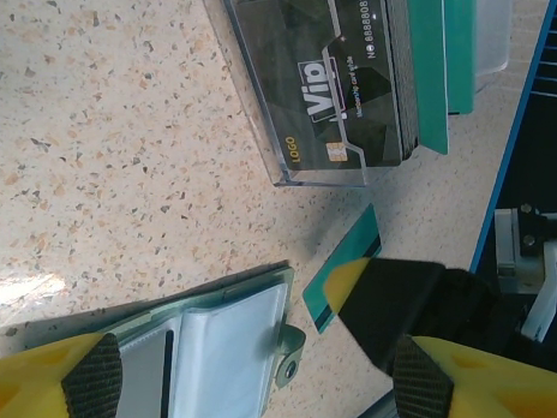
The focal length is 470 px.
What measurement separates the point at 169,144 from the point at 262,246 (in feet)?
0.294

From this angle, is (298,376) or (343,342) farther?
(343,342)

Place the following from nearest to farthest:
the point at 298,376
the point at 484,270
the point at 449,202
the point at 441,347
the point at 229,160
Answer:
the point at 441,347
the point at 229,160
the point at 298,376
the point at 449,202
the point at 484,270

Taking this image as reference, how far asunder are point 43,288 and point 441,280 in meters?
0.179

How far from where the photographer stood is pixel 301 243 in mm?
280

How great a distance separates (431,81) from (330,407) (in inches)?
11.48

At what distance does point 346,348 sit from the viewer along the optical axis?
381 millimetres

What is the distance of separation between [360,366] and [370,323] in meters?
0.198

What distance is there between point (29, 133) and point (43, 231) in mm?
34

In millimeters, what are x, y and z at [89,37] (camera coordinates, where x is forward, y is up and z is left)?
(145, 55, 61)

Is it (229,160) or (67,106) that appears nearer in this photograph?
(67,106)

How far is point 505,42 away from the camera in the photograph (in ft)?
0.758

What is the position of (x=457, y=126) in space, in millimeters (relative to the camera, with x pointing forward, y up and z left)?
(417, 73, -158)

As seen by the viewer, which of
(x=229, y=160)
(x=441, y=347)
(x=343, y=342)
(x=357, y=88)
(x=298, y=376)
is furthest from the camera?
(x=343, y=342)

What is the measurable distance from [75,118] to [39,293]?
6.3 centimetres

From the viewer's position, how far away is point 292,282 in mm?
281

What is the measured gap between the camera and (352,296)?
0.815ft

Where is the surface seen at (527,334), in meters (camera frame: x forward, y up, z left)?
(0.229, -0.059, -0.117)

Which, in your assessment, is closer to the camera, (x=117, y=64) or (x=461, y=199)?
(x=117, y=64)

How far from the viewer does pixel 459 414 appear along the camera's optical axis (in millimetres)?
69

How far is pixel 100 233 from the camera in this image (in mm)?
171

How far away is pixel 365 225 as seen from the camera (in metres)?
0.337

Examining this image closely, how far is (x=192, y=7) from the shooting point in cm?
17.0
